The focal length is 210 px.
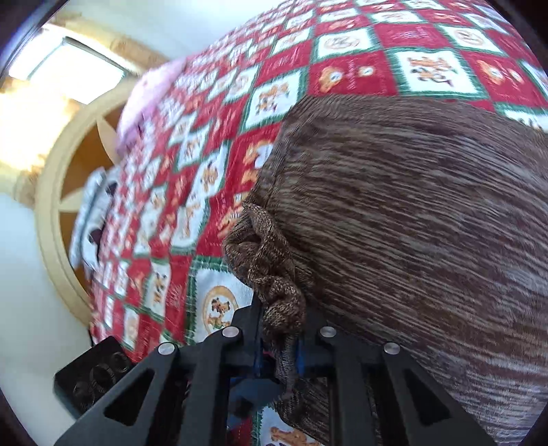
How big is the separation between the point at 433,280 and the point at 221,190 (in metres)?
0.205

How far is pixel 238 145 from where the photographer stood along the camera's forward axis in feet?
0.727

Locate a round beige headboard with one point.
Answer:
(51, 223)

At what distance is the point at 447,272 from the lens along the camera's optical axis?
7.9 cm

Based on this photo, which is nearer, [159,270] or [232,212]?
[232,212]

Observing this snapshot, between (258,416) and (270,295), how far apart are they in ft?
0.372

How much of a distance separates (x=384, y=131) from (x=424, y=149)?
0.103ft

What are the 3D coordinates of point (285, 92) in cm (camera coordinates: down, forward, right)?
(-16.4, 20.1, 1.0)

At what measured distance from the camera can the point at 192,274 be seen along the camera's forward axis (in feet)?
0.661

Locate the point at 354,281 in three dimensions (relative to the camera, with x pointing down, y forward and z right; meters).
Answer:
(0.024, 0.107, 0.042)

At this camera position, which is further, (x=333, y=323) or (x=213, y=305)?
(x=213, y=305)

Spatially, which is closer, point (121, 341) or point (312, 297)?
point (312, 297)

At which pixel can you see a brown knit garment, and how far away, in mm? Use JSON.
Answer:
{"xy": [411, 206], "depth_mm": 98}

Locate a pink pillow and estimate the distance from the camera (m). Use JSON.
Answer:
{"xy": [147, 100], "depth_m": 0.803}

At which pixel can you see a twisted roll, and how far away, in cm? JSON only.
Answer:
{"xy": [271, 261], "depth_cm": 11.5}

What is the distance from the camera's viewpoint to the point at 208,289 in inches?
7.10

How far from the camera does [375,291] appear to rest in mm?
99

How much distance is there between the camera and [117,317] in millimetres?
344

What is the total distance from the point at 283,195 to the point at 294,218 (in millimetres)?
20

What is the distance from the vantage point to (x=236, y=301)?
0.523 ft

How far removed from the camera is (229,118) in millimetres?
262
